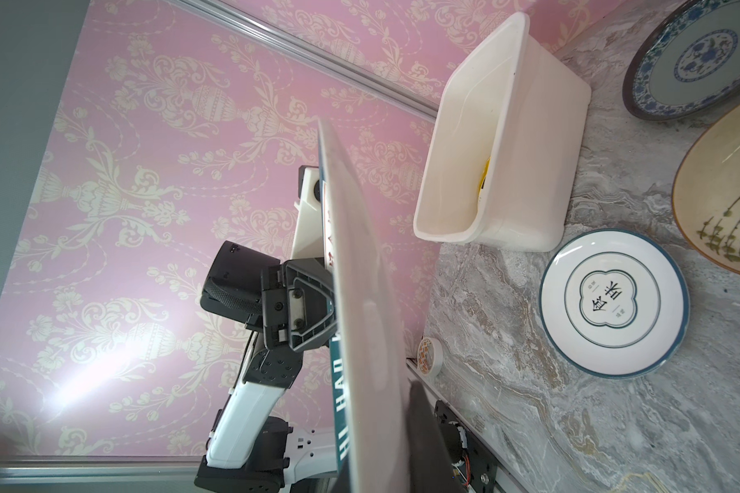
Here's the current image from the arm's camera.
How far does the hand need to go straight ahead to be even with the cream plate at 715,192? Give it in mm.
221
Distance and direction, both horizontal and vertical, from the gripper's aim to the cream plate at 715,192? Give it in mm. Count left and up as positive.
-339, +2
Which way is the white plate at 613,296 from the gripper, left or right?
right
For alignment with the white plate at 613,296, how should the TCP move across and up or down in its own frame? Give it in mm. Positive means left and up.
-290, -134
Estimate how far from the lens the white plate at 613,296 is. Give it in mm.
362
